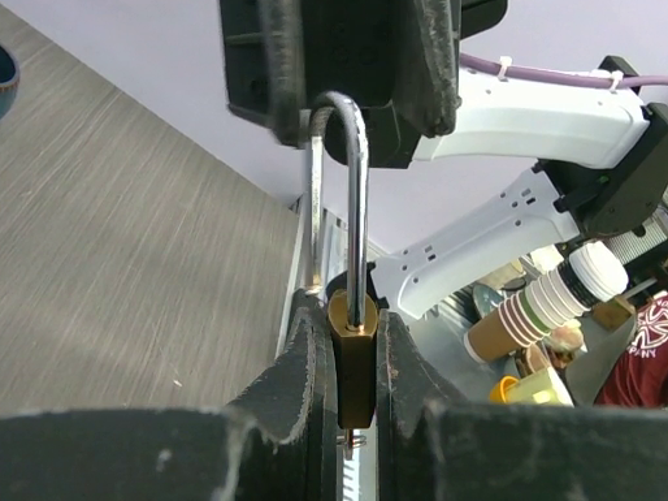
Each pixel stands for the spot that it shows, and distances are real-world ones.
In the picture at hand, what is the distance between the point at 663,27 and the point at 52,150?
2.447 ft

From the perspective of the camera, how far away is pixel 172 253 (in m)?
0.572

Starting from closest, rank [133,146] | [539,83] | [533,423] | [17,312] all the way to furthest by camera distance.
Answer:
1. [533,423]
2. [539,83]
3. [17,312]
4. [133,146]

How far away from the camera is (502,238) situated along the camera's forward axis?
451 millimetres

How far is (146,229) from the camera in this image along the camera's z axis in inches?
22.31

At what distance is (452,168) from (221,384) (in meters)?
0.488

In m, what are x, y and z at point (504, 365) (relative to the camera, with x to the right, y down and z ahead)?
(0.311, 0.208, 0.905)

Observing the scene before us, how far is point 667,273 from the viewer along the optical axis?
3.902 meters

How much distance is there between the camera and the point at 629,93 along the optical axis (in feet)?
1.191

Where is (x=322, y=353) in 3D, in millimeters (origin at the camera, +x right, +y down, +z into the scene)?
(-2, 21, 105)

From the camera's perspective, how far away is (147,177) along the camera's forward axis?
0.615m

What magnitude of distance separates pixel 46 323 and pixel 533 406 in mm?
472

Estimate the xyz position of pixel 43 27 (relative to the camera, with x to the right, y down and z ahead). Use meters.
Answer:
(-0.354, -0.272, 0.645)

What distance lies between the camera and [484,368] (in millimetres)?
907

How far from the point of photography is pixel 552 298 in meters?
0.792

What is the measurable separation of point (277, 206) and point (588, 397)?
7.199ft

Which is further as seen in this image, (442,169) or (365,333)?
(442,169)

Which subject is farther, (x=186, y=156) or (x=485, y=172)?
(x=485, y=172)

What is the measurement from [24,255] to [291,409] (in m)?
0.458

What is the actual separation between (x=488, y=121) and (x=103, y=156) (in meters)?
0.440

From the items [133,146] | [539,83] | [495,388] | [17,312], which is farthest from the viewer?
[495,388]

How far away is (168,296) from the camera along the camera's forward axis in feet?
1.746

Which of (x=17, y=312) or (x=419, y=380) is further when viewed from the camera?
(x=17, y=312)
